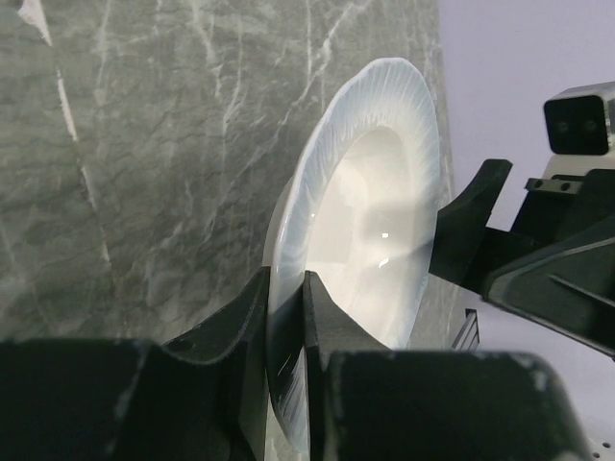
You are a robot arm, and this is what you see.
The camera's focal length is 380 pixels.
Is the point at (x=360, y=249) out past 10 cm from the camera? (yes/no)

yes

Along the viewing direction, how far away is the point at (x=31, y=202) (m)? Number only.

0.153

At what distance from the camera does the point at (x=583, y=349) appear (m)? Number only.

0.659

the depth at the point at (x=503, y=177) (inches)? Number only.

10.8

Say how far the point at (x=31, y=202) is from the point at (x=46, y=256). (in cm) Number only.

2.3

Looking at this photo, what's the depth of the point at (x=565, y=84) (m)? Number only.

0.566

